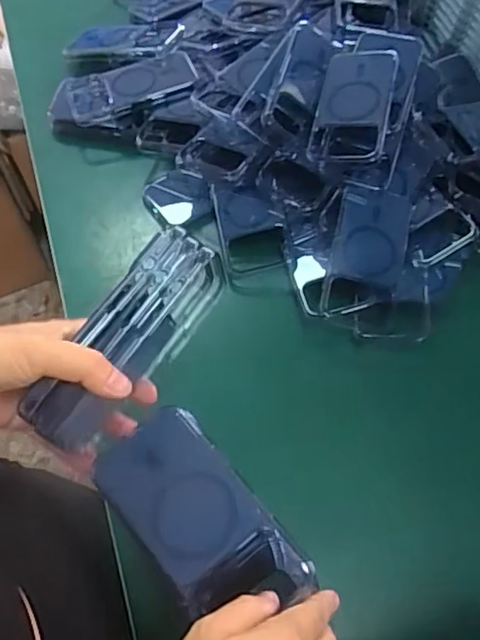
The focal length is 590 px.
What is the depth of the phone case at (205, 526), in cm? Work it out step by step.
Opposite edges: (143, 420), (286, 608)
True size ≈ 14.8 cm
Size in the image = sqrt((286 - 143)^2 + (608 - 420)^2) = 236 px
Depth = focal length * true size / size in the image = 590 * 14.8 / 236 = 37.0 cm
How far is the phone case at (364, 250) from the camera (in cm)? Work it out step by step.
Opposite edges: (355, 185), (327, 316)
True size ≈ 13.7 cm
Size in the image = sqrt((355 - 327)^2 + (316 - 185)^2) = 134 px
Depth = focal length * true size / size in the image = 590 * 13.7 / 134 = 60.3 cm
